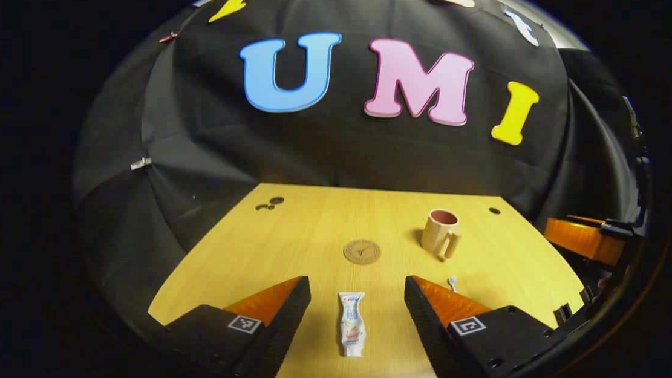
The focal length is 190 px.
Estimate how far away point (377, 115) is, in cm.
56.0
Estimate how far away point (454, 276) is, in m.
0.37
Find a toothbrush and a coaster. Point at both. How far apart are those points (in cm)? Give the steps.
Toothbrush: at (452, 283), depth: about 34.2 cm
Coaster: at (362, 251), depth: about 44.4 cm
Gap in the image plane: about 20.2 cm
Depth gap = 44.4 - 34.2 = 10.2 cm
Total distance = sqrt(gap in the image plane^2 + depth gap^2) = sqrt(20.2^2 + 10.2^2) = 22.6 cm
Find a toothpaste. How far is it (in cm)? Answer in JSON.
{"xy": [352, 332], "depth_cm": 22.2}
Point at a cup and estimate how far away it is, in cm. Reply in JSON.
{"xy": [440, 232], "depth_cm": 41.4}
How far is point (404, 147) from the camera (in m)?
0.64
